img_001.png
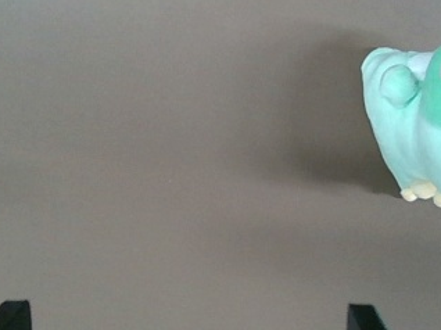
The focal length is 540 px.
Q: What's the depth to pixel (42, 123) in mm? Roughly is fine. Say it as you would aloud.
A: four hundred seventy millimetres
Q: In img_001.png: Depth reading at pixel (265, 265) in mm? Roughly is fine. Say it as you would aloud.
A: five hundred two millimetres
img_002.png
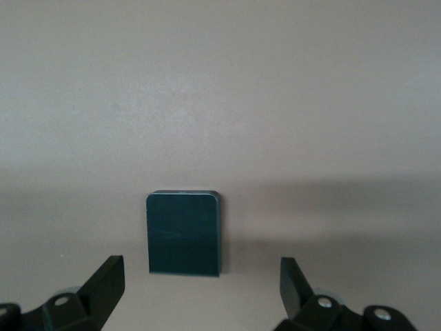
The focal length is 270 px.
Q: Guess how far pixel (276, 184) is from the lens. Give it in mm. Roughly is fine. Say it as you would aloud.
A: two hundred fifty-eight millimetres
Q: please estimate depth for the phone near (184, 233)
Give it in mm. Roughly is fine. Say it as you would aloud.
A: two hundred fifty-eight millimetres
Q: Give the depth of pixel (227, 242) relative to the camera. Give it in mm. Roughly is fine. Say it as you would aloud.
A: two hundred sixty-eight millimetres
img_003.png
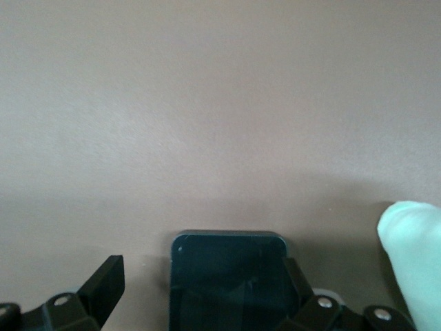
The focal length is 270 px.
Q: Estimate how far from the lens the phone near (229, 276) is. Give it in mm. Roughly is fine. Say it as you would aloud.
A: one hundred seventy-one millimetres
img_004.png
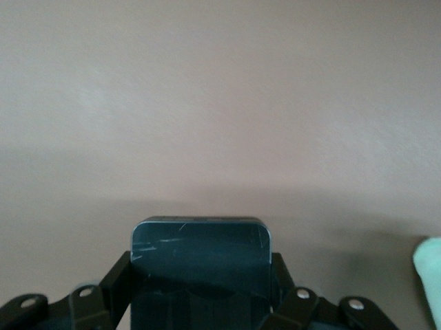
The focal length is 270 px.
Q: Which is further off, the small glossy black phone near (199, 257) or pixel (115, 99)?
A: pixel (115, 99)
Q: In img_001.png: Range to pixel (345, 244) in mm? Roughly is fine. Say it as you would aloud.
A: four hundred ninety-six millimetres
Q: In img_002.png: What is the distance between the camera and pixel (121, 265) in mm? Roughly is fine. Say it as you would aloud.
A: one hundred forty-eight millimetres
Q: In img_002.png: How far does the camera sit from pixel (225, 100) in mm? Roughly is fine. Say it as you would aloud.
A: two hundred fifty-nine millimetres
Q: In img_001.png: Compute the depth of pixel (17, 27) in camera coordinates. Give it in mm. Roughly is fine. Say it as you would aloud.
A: four hundred forty-nine millimetres
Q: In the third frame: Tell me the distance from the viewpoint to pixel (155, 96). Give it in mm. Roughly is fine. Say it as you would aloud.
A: one hundred eighty-six millimetres
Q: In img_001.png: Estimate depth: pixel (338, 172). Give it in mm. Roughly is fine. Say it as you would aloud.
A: four hundred seventy-nine millimetres
